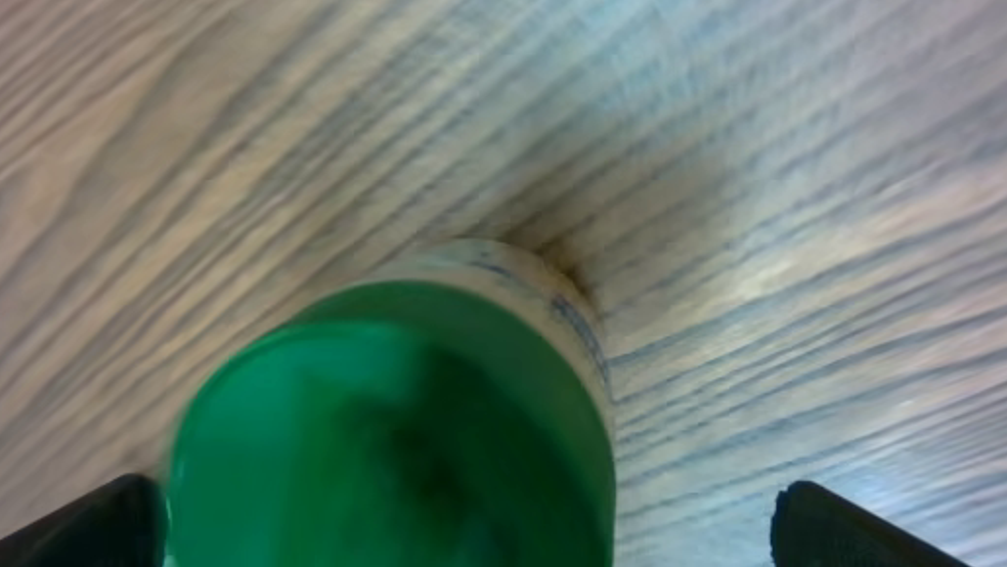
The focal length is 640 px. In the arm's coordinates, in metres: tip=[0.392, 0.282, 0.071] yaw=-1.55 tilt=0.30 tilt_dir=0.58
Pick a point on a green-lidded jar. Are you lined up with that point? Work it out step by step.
Green-lidded jar: at (390, 485)
Where the gripper would land: (472, 511)
Error right in the image: about -0.010 m
Error up in the image: about 0.007 m
Image right, in the arm's axes = (cos(yaw), sin(yaw)) = (cos(-1.55), sin(-1.55)) = (0.021, -1.000)
Image up, in the arm's axes = (-sin(yaw), cos(yaw)) = (1.000, 0.021)
Move = error right * image right + error up * image up = -0.010 * (0.021, -1.000) + 0.007 * (1.000, 0.021) = (0.007, 0.010) m
Target = tip + move = (0.392, 0.282) + (0.007, 0.010) = (0.399, 0.292) m
Length of the move = sqrt(0.007^2 + 0.010^2) = 0.012 m
Lined up (within 0.02 m)? 0.012 < 0.02, so yes
